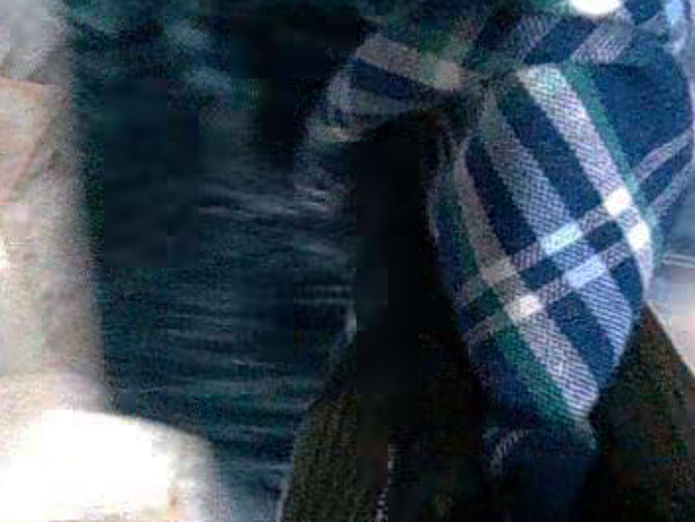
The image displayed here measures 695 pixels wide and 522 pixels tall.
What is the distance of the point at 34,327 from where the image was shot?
877 millimetres

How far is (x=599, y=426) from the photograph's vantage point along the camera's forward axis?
0.06m

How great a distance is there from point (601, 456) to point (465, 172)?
0.02 meters

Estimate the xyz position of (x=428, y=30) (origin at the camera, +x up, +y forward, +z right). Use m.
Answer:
(0.020, 0.067, 0.007)

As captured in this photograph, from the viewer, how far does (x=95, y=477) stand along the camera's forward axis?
31.24 inches

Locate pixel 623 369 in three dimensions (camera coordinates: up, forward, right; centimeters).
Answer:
(-0.9, 6.3, 2.2)

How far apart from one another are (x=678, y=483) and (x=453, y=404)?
0.057 ft

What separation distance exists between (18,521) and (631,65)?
83.1 centimetres

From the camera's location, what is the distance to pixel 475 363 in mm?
63

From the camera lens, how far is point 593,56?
0.06 metres

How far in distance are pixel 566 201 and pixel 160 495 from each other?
2.552ft

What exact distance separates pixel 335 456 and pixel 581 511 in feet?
0.07

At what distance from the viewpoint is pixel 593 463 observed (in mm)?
62

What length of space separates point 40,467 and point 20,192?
0.33 m

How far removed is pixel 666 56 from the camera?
2.35 inches

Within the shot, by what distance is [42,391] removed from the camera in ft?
2.76

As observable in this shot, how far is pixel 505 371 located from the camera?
2.43 inches

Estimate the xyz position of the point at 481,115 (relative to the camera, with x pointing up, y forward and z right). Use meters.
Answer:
(0.011, 0.062, 0.010)
